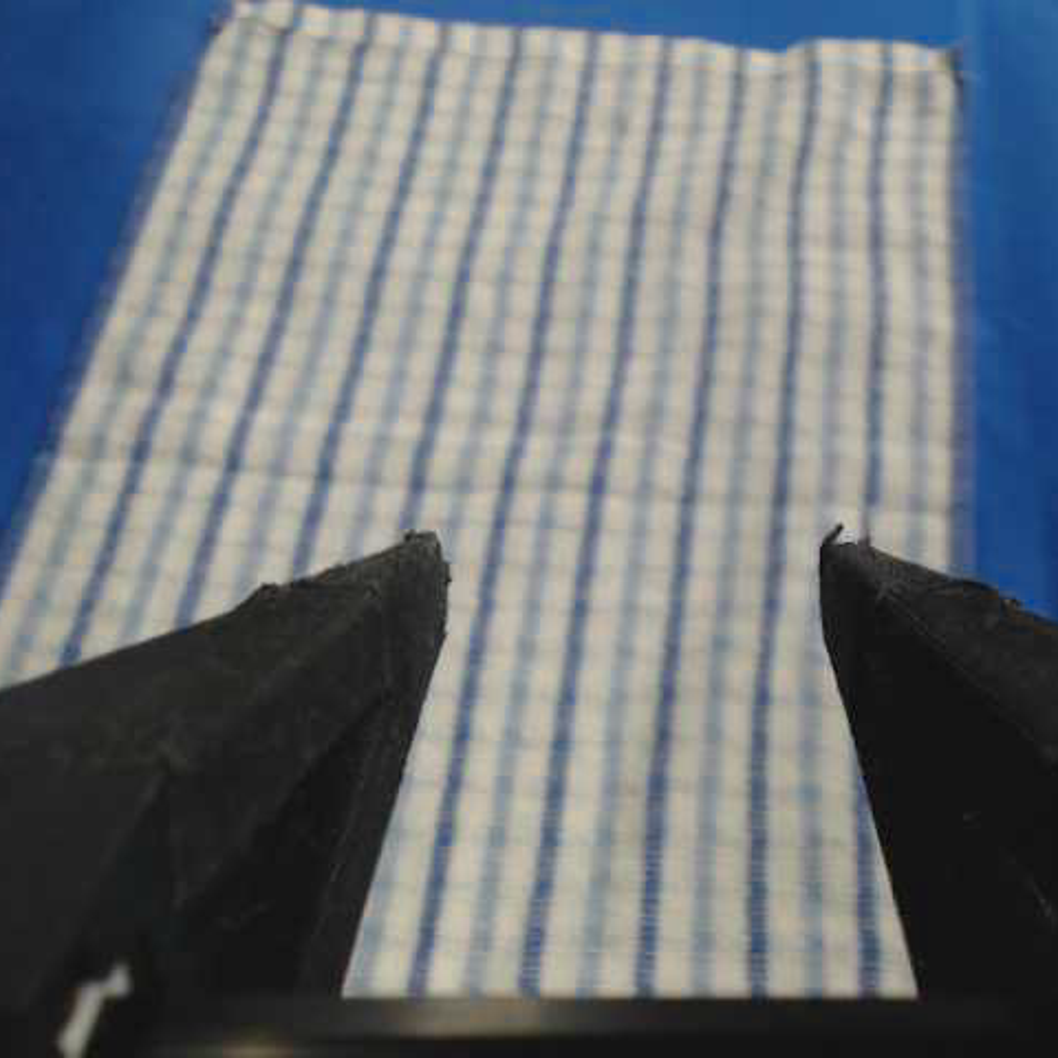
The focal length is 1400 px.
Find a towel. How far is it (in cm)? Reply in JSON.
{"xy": [583, 422], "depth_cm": 39.8}
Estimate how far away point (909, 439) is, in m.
0.399
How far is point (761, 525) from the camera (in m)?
0.383
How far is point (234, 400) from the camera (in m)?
0.396
